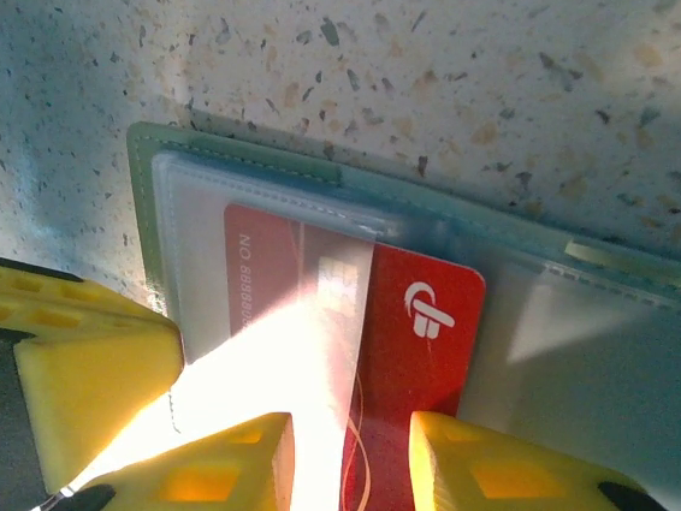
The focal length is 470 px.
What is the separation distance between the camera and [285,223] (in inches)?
3.56

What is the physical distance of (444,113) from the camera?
0.260 ft

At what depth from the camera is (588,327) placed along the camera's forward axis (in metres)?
0.071

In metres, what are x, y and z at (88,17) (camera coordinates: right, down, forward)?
(-0.065, -0.061, 0.121)

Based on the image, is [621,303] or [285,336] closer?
[621,303]

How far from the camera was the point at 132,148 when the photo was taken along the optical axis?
126 mm

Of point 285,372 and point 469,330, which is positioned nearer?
point 469,330

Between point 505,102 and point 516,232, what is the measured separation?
0.020 meters

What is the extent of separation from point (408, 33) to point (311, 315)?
0.055 metres

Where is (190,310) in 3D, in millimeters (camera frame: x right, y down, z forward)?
(-38, 14, 118)

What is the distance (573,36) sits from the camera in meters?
0.066

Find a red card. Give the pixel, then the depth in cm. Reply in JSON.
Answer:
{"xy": [430, 319], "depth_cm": 8.1}

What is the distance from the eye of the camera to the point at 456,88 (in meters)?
0.077

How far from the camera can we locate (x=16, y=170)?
0.173 meters

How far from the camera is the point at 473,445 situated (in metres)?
0.073

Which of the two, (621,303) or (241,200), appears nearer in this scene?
(621,303)

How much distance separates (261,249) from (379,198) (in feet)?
0.087

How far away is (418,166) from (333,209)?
0.056 feet
